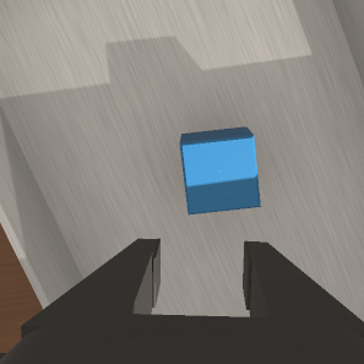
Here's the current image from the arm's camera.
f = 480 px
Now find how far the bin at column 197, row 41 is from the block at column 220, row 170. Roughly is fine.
7 cm.
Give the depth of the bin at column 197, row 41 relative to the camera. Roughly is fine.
25 cm.
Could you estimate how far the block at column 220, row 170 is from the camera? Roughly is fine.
23 cm.
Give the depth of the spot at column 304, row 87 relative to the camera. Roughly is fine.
25 cm.
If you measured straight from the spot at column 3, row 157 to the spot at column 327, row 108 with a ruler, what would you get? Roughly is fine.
17 cm.
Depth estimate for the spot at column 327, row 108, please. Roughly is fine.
26 cm.
